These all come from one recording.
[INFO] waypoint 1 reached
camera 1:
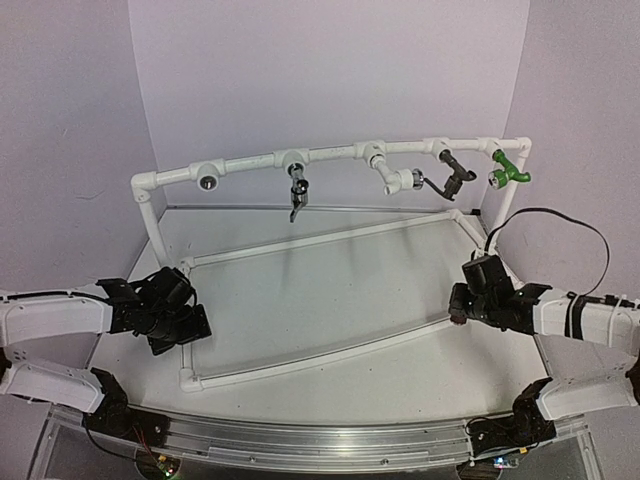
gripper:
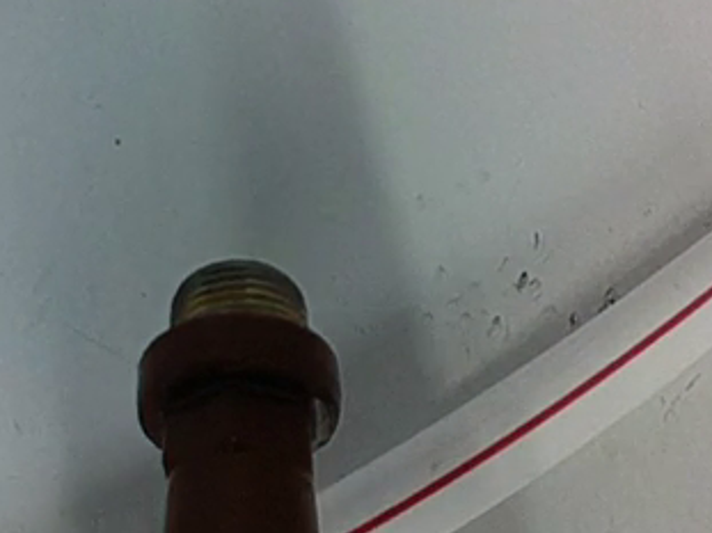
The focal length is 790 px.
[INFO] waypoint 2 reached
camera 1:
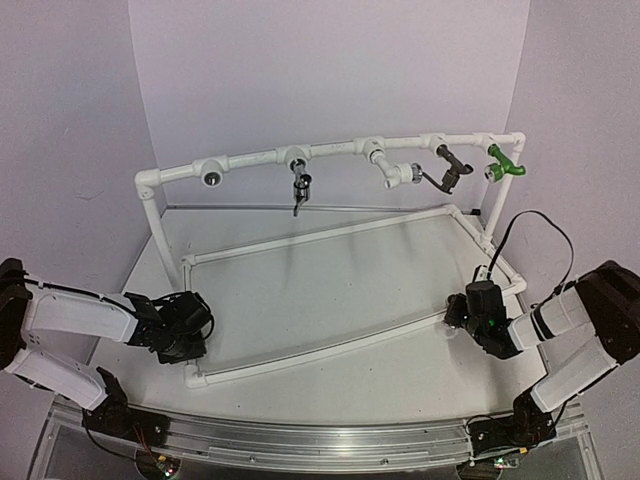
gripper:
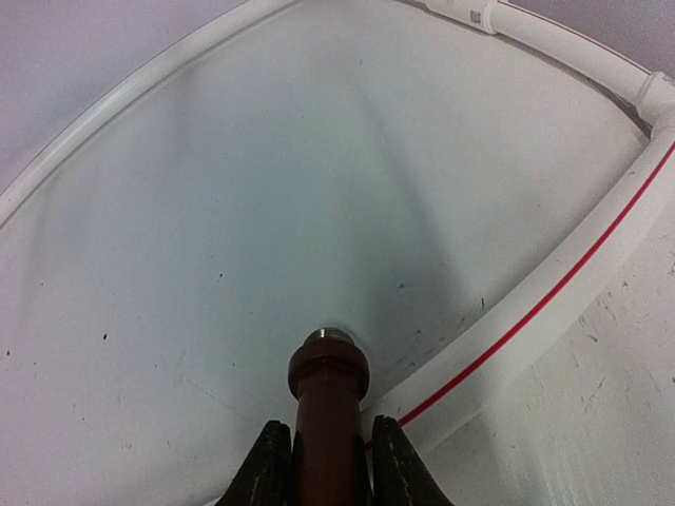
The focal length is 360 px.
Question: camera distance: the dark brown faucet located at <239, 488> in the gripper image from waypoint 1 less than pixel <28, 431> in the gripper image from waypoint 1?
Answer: yes

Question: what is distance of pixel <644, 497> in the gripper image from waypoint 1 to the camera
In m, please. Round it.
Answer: 0.20 m

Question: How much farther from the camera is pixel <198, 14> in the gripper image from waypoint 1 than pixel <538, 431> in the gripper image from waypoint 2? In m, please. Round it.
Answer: 0.13 m

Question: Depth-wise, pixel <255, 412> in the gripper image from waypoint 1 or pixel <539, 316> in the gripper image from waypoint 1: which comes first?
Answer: pixel <255, 412> in the gripper image from waypoint 1

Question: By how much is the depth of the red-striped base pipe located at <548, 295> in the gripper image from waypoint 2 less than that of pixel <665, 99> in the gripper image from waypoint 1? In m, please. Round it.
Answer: 0.11 m

